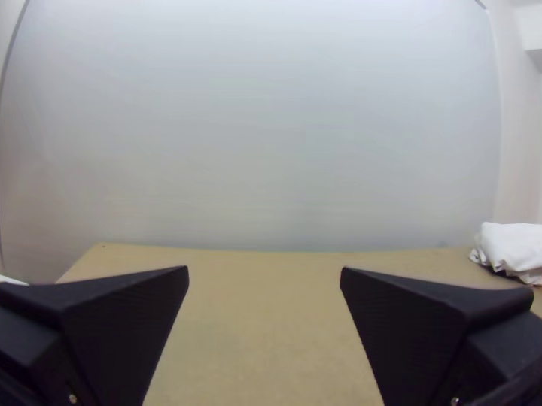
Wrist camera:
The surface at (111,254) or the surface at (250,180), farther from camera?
The surface at (250,180).

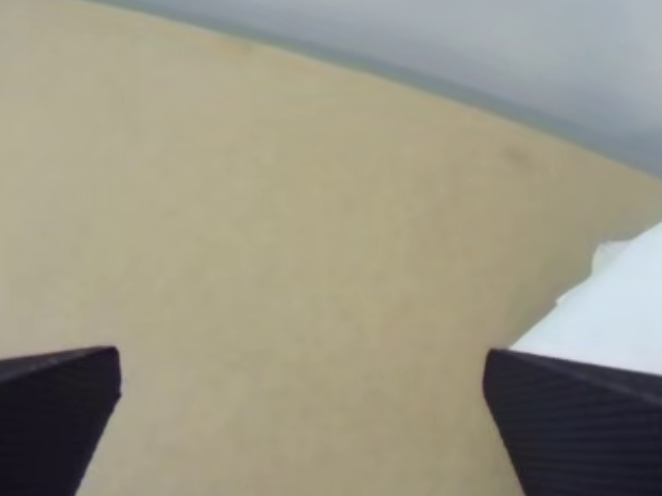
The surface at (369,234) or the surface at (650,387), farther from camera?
The surface at (369,234).

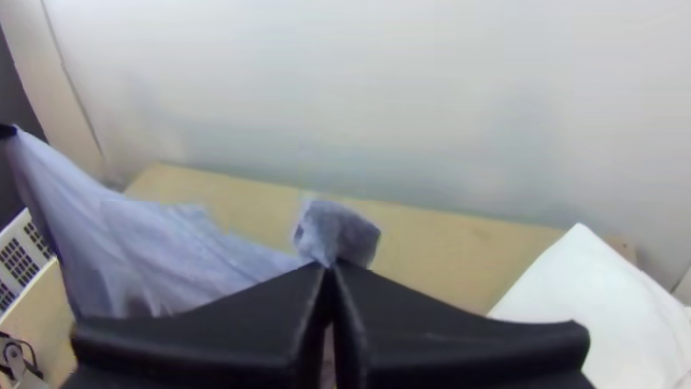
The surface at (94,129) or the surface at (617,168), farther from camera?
The surface at (94,129).

